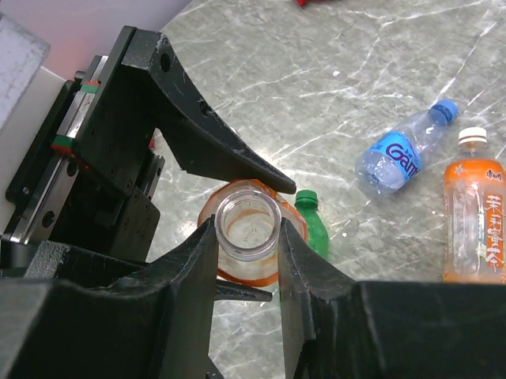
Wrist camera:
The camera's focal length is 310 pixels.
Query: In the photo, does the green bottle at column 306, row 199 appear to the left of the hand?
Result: nope
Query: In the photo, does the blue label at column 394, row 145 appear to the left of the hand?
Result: nope
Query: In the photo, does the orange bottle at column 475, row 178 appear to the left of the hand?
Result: nope
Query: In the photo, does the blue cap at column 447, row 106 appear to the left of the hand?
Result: nope
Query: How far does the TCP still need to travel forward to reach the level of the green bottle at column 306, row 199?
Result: Close to 18.0 centimeters.
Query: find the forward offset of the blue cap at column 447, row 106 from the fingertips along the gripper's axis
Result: 26.9 centimeters along the approach axis.
